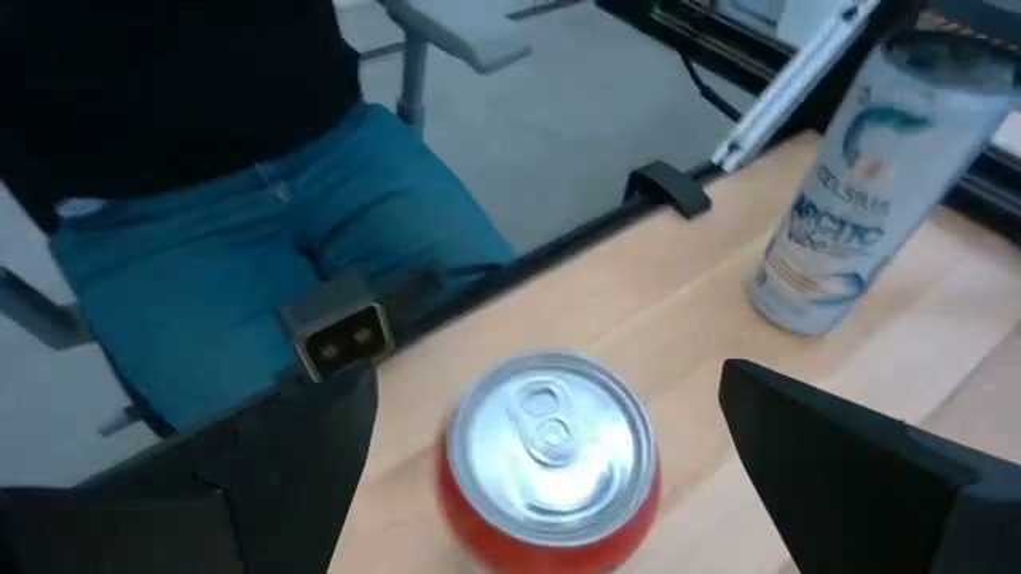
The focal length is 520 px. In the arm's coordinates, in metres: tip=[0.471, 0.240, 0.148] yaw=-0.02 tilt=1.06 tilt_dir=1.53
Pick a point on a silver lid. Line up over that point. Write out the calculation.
Silver lid: at (549, 429)
Spot straight below the gripper: (540, 447)
Error right in the image ≈ 0.003 m
Error up in the image ≈ 0.005 m
Image right, in the arm's axes = (cos(yaw), sin(yaw)) = (cos(-0.02), sin(-0.02)) = (1.000, -0.020)
Image up, in the arm's axes = (-sin(yaw), cos(yaw)) = (0.020, 1.000)
Move = error right × image right + error up × image up = 0.003 × (1.000, -0.020) + 0.005 × (0.020, 1.000) = (0.003, 0.005) m
Goal = tip + move = (0.471, 0.240) + (0.003, 0.005) = (0.474, 0.245) m
Distance to move = √(0.003² + 0.005²) = 0.006 m
Lined up to begin with (within 0.02 m)? 0.006 < 0.02, so yes
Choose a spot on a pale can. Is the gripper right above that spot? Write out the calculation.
Pale can: at (855, 208)
Spot straight below the gripper: (540, 447)
Error right in the image ≈ 0.153 m
Error up in the image ≈ 0.128 m
Image right, in the arm's axes = (cos(yaw), sin(yaw)) = (cos(-0.02), sin(-0.02)) = (1.000, -0.020)
Image up, in the arm's axes = (-sin(yaw), cos(yaw)) = (0.020, 1.000)
Move = error right × image right + error up × image up = 0.153 × (1.000, -0.020) + 0.128 × (0.020, 1.000) = (0.156, 0.125) m
Goal = tip + move = (0.471, 0.240) + (0.156, 0.125) = (0.627, 0.365) m
Distance to move = √(0.156² + 0.125²) = 0.200 m
Lined up (within 0.02 m)? 0.200 ≥ 0.02, so no
